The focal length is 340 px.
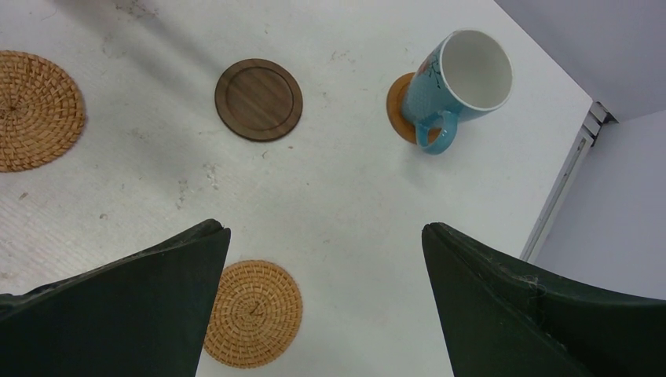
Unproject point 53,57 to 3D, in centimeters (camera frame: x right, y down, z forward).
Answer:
(-25.3, -11.9, 30.8)

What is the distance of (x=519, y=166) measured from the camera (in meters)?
0.45

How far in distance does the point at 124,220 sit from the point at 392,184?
0.27m

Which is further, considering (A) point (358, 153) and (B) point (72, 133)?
(A) point (358, 153)

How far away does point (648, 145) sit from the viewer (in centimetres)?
46.2

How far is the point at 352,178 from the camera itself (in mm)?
378

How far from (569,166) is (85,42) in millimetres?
615

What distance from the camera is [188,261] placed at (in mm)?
111

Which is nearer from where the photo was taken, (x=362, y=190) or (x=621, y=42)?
(x=362, y=190)

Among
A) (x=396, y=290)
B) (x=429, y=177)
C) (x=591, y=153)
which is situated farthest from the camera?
(x=591, y=153)

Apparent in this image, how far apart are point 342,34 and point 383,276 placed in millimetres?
282

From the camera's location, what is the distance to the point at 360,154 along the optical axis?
15.19 inches

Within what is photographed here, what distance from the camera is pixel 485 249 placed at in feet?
0.35

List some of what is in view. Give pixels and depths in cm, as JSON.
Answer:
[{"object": "smooth orange coaster", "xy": [399, 102], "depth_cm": 40.6}]

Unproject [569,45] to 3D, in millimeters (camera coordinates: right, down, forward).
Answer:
(353, -210, 499)

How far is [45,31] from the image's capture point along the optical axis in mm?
309

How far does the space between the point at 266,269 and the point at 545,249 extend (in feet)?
1.25

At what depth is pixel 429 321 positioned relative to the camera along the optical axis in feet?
1.25
